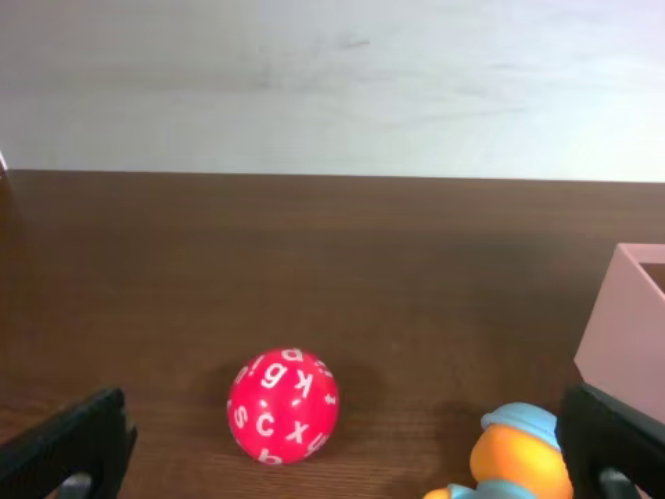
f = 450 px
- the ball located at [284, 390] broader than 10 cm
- nope
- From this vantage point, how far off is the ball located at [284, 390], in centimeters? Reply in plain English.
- The distance between the lens and the ball located at [284, 390] is 24.0 cm.
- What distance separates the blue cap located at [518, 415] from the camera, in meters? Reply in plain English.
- In camera coordinates, the blue cap located at [518, 415] has a depth of 0.236 m.
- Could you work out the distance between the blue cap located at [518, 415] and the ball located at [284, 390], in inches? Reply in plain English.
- The actual distance between the blue cap located at [518, 415] and the ball located at [284, 390] is close to 4.9 in.
